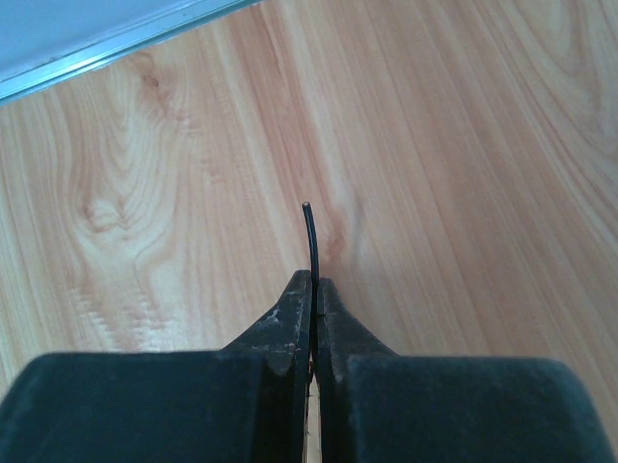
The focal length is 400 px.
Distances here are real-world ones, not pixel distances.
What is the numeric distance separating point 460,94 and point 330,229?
7.5 cm

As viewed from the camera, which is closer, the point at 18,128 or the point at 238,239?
the point at 238,239

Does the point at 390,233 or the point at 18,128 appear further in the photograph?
the point at 18,128

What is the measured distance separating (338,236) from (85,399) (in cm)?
12.8

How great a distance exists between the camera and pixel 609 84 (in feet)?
0.490

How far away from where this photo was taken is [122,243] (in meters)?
0.167

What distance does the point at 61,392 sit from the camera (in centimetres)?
3.2

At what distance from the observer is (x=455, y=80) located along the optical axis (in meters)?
0.158

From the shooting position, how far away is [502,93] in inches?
6.08

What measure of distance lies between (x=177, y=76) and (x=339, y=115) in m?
0.075

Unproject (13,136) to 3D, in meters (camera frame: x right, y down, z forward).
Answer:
(-0.136, -0.044, 0.182)

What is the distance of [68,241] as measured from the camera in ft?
0.560

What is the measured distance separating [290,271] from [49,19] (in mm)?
160

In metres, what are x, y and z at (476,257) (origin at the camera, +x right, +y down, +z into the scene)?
(0.063, 0.010, 0.147)

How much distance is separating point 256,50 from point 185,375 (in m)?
0.166

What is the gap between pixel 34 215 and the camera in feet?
0.573

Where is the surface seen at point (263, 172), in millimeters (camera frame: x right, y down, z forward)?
(-19, -24, 163)

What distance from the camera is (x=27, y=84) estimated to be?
0.187 m

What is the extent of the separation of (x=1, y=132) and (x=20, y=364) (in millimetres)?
106

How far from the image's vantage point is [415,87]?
160 mm

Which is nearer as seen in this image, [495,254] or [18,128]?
[495,254]
